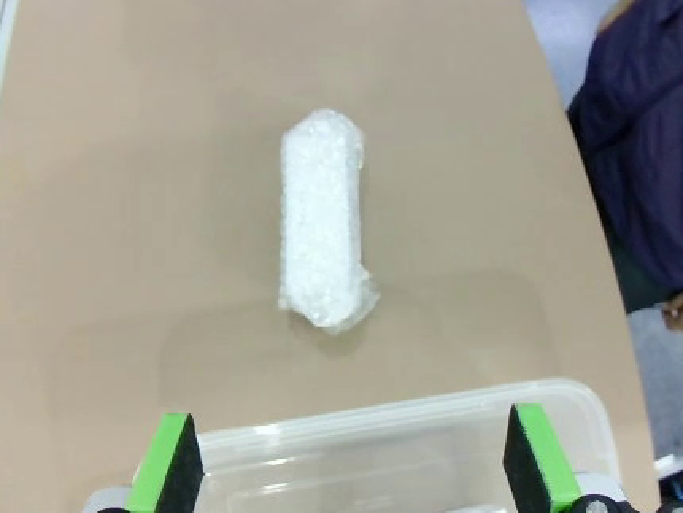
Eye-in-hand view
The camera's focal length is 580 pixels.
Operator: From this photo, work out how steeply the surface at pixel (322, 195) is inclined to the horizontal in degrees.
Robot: ~4°.
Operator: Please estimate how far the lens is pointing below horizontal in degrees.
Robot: ~72°.
